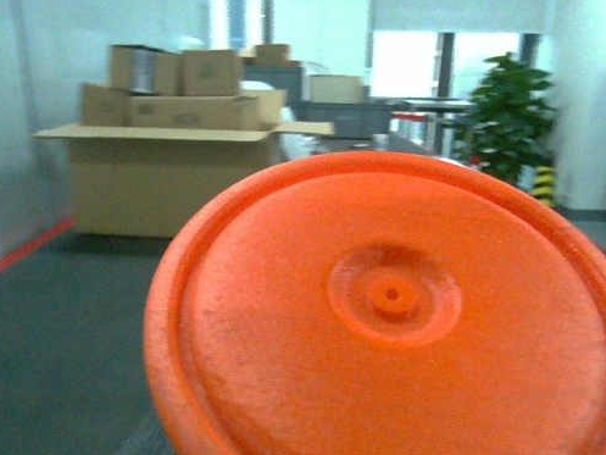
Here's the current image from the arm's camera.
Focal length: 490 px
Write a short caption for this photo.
Round orange object in front of cardboard boxes

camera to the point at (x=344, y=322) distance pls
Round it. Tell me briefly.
The depth of the point at (x=344, y=322) is 7 centimeters.

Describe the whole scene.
A round, bright orange object with a small raised knob in a ring-shaped hollow fills much of the foreground. Behind it is a blurry indoor space with a dark floor, where brown cardboard boxes are piled in and around a large open carton on the left. A leafy green plant stands on the right, and bright windows are at the back.

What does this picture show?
It shows a round orange object close to the camera in a room with stacked cardboard boxes and a green plant in the background.

